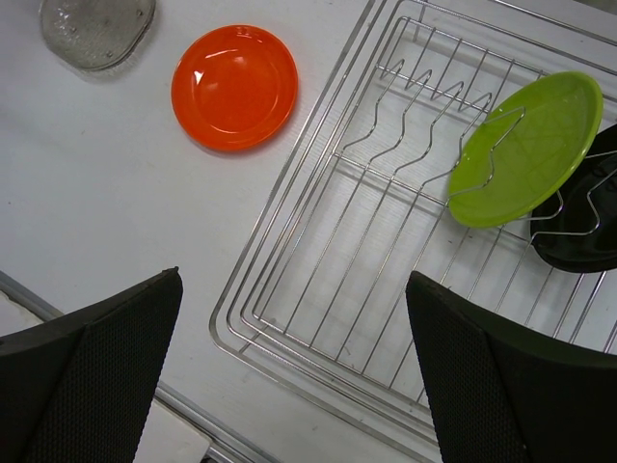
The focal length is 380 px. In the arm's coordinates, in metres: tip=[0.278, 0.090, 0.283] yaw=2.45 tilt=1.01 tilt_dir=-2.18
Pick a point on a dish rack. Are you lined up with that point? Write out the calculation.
Dish rack: at (311, 308)
Going straight down, the gripper lands at: (333, 281)
Offset right in the picture: about -0.024 m
Offset up in the picture: about -0.030 m
Picture right, in the arm's axes = (cos(yaw), sin(yaw)) = (cos(2.45), sin(2.45)) = (-0.770, 0.638)
Picture up, in the arm's axes = (-sin(yaw), cos(yaw)) = (-0.638, -0.770)
Move = offset right * picture right + offset up * picture up = -0.024 * (-0.770, 0.638) + (-0.030) * (-0.638, -0.770) = (0.038, 0.008) m
Goal = tip + move = (0.278, 0.090) + (0.038, 0.008) = (0.316, 0.098) m
Length of the move = sqrt(0.038^2 + 0.008^2) = 0.039 m
Lined up (within 0.02 m)? 0.039 >= 0.02, so no
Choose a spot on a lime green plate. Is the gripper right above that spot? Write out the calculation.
Lime green plate: at (545, 149)
Going straight down, the gripper lands at: (333, 281)
Offset right in the picture: about 0.176 m
Offset up in the picture: about 0.106 m
Picture right, in the arm's axes = (cos(yaw), sin(yaw)) = (cos(2.45), sin(2.45)) = (-0.770, 0.638)
Picture up, in the arm's axes = (-sin(yaw), cos(yaw)) = (-0.638, -0.770)
Move = offset right * picture right + offset up * picture up = 0.176 * (-0.770, 0.638) + 0.106 * (-0.638, -0.770) = (-0.203, 0.031) m
Goal = tip + move = (0.278, 0.090) + (-0.203, 0.031) = (0.075, 0.121) m
Length of the move = sqrt((-0.203)^2 + 0.031^2) = 0.205 m
Lined up (within 0.02 m)? 0.205 >= 0.02, so no
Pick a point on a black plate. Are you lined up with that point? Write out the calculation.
Black plate: at (592, 253)
Going straight down, the gripper lands at: (333, 281)
Offset right in the picture: about 0.214 m
Offset up in the picture: about 0.023 m
Picture right, in the arm's axes = (cos(yaw), sin(yaw)) = (cos(2.45), sin(2.45)) = (-0.770, 0.638)
Picture up, in the arm's axes = (-sin(yaw), cos(yaw)) = (-0.638, -0.770)
Move = offset right * picture right + offset up * picture up = 0.214 * (-0.770, 0.638) + 0.023 * (-0.638, -0.770) = (-0.179, 0.119) m
Goal = tip + move = (0.278, 0.090) + (-0.179, 0.119) = (0.099, 0.209) m
Length of the move = sqrt((-0.179)^2 + 0.119^2) = 0.215 m
Lined up (within 0.02 m)? 0.215 >= 0.02, so no
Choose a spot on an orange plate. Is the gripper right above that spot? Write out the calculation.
Orange plate: at (234, 86)
Going straight down, the gripper lands at: (333, 281)
Offset right in the picture: about -0.117 m
Offset up in the picture: about 0.228 m
Picture right, in the arm's axes = (cos(yaw), sin(yaw)) = (cos(2.45), sin(2.45)) = (-0.770, 0.638)
Picture up, in the arm's axes = (-sin(yaw), cos(yaw)) = (-0.638, -0.770)
Move = offset right * picture right + offset up * picture up = -0.117 * (-0.770, 0.638) + 0.228 * (-0.638, -0.770) = (-0.055, -0.250) m
Goal = tip + move = (0.278, 0.090) + (-0.055, -0.250) = (0.223, -0.160) m
Length of the move = sqrt((-0.055)^2 + (-0.250)^2) = 0.256 m
Lined up (within 0.02 m)? 0.256 >= 0.02, so no
